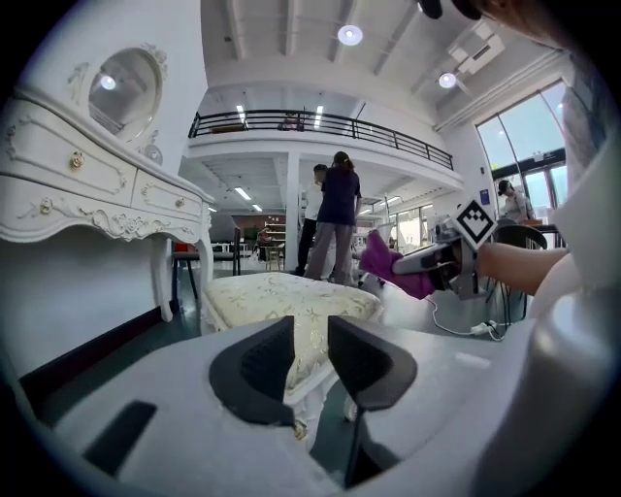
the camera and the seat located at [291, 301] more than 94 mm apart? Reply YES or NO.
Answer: YES
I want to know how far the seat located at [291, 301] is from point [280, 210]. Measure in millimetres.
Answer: about 5546 mm
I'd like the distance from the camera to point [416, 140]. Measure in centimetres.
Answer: about 327.8 cm
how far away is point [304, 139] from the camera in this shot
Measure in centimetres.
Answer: about 269.3 cm
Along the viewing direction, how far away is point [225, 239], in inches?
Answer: about 44.5 in
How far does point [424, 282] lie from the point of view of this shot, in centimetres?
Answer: about 20.5 cm
